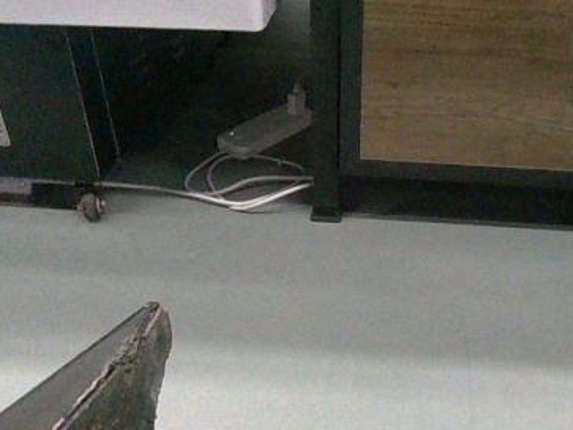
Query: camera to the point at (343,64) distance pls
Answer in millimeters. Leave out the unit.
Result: 886
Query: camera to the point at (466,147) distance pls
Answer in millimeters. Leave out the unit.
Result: 917
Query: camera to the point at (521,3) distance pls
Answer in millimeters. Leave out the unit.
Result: 807
